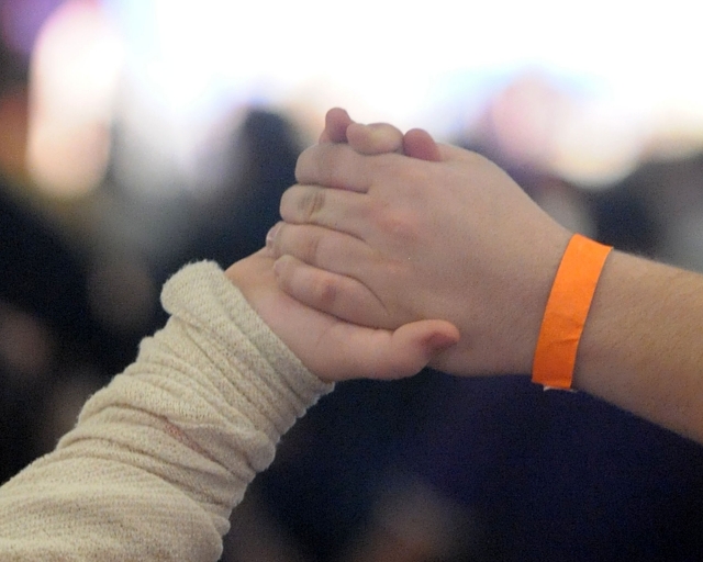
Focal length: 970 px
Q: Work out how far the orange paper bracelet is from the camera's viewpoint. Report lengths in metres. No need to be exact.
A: 0.38
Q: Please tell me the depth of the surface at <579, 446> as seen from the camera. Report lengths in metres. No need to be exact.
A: 0.50
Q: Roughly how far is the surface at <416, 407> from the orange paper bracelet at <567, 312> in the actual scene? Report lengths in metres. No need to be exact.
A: 0.16
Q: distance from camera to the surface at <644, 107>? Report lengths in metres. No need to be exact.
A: 0.49
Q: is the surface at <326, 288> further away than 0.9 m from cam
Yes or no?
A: No
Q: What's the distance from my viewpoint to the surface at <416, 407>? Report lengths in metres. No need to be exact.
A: 0.52
